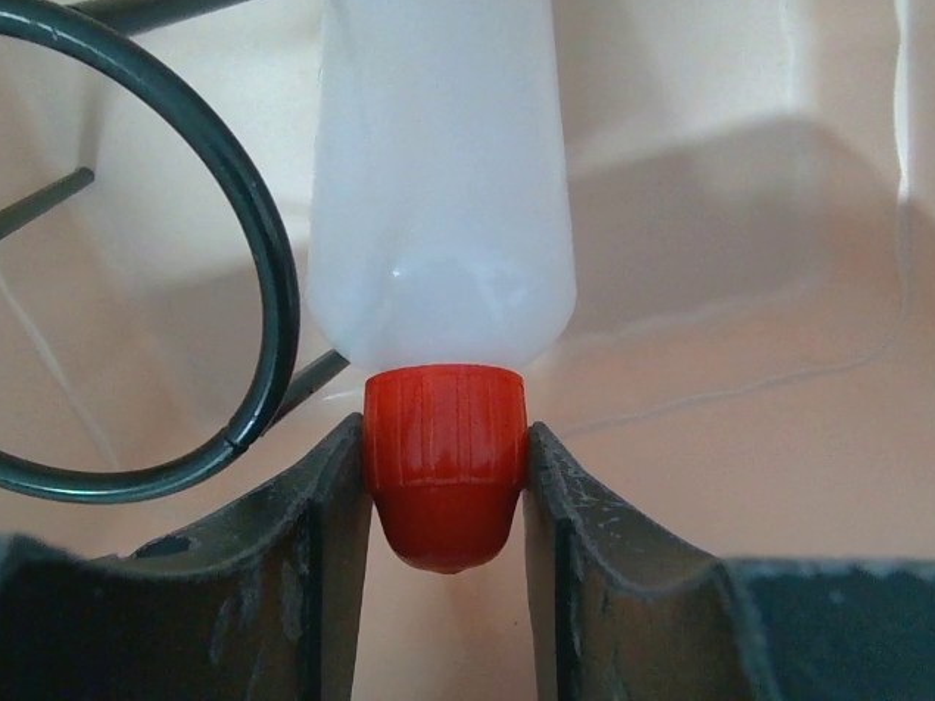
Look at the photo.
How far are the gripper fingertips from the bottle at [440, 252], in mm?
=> ~46 mm.
